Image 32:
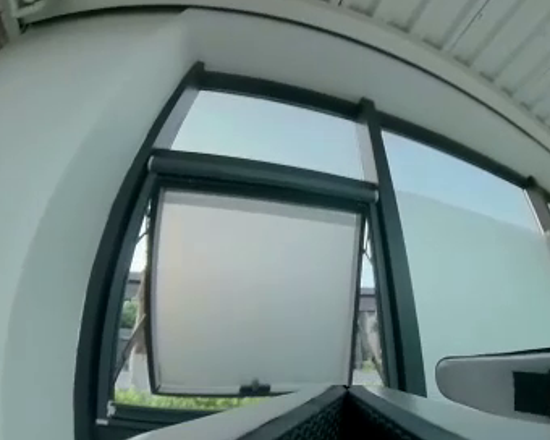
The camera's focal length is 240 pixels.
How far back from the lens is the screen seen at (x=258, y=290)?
36.0 inches
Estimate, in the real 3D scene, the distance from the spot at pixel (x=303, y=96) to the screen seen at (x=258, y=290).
40.7 inches
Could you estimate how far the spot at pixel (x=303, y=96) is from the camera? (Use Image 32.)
51.3 inches
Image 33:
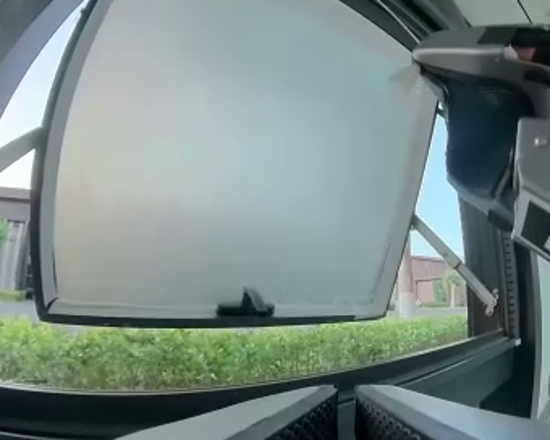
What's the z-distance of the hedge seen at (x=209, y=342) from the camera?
41.4 inches
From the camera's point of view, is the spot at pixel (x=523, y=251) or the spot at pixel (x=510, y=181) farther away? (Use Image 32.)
the spot at pixel (x=510, y=181)
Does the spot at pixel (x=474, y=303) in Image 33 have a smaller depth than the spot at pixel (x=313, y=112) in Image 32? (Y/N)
Y
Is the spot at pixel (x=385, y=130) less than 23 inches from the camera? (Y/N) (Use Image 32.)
N
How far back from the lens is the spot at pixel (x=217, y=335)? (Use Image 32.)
34.0 inches
